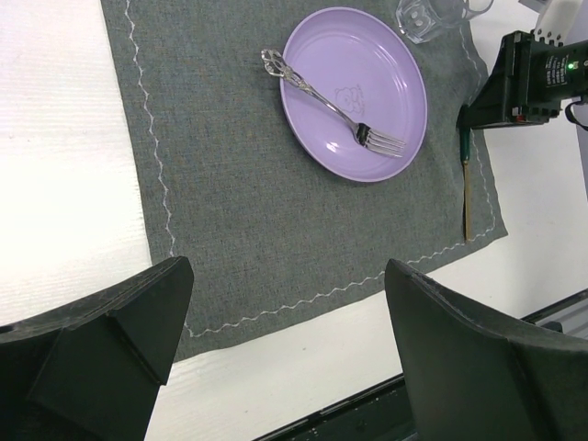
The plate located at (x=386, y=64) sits 0.45 metres from the camera.
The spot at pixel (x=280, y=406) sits 0.37 metres from the camera.
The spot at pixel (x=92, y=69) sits 0.31 metres from the camera.
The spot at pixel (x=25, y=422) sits 0.06 metres from the camera.
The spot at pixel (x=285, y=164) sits 0.39 metres from the camera.
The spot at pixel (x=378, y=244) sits 0.44 metres from the camera.
